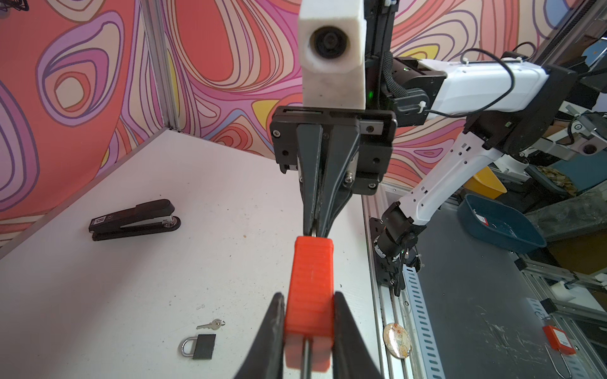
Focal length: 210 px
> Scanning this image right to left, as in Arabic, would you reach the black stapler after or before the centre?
after
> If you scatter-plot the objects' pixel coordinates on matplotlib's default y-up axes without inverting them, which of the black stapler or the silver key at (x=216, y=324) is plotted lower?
the black stapler
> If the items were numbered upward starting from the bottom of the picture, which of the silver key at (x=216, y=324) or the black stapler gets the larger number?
the black stapler
